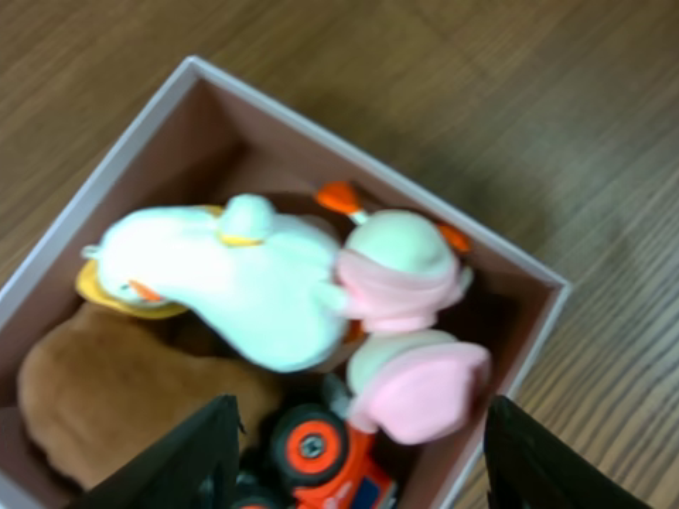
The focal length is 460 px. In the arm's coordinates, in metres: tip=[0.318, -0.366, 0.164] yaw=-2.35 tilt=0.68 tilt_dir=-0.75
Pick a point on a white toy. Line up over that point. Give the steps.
White toy: at (236, 262)
Going straight down, the gripper lands at: (368, 389)
Error right in the picture ≈ -0.058 m
Error up in the picture ≈ 0.053 m
Picture right, in the arm's axes = (cos(yaw), sin(yaw)) = (cos(-2.35), sin(-2.35)) = (-0.703, -0.711)
Picture up, in the arm's axes = (-sin(yaw), cos(yaw)) = (0.711, -0.703)
Move = error right * picture right + error up * picture up = -0.058 * (-0.703, -0.711) + 0.053 * (0.711, -0.703) = (0.078, 0.004) m
Target = tip + move = (0.318, -0.366) + (0.078, 0.004) = (0.396, -0.362) m
Distance to move = sqrt(0.078^2 + 0.004^2) = 0.078 m
Already lined up (within 0.02 m)? 0.078 >= 0.02, so no
